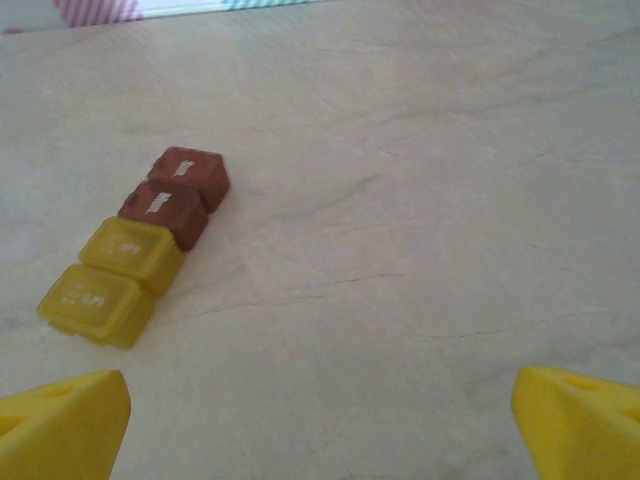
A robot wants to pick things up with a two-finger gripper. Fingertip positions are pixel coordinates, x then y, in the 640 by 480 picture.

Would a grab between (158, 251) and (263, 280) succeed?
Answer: No

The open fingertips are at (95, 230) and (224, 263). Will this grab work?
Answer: Yes

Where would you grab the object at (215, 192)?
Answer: [[68, 260], [215, 287]]

